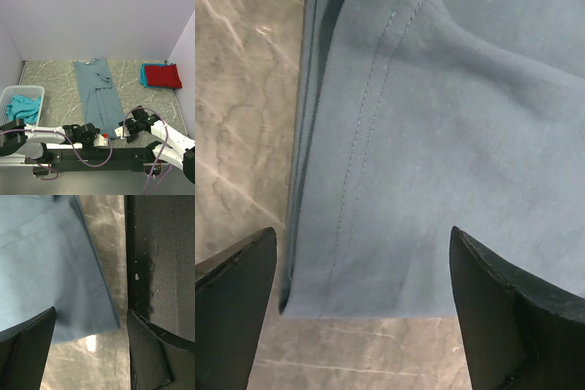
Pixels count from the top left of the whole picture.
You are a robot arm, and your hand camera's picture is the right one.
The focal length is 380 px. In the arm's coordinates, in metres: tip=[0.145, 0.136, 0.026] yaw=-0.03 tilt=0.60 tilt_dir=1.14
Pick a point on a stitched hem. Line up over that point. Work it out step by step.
Stitched hem: pixel (368, 124)
Spot straight below the gripper: (350, 217)
Offset right in the picture ~ 0.009 m
Offset up in the picture ~ 0.040 m
Picture right, in the arm's axes = (cos(yaw), sin(yaw)) = (cos(-0.03), sin(-0.03)) = (1.000, -0.030)
Picture up, in the arm's axes = (-sin(yaw), cos(yaw)) = (0.030, 1.000)
Move = offset right * picture right + offset up * picture up = 0.009 * (1.000, -0.030) + 0.040 * (0.030, 1.000) = (0.010, 0.040) m
Goal = tip + move = (0.145, 0.136) + (0.010, 0.040) = (0.155, 0.176) m
Distance to move = sqrt(0.010**2 + 0.040**2) = 0.041 m
Lined up before the move (within 0.02 m)? 0.041 >= 0.02, so no
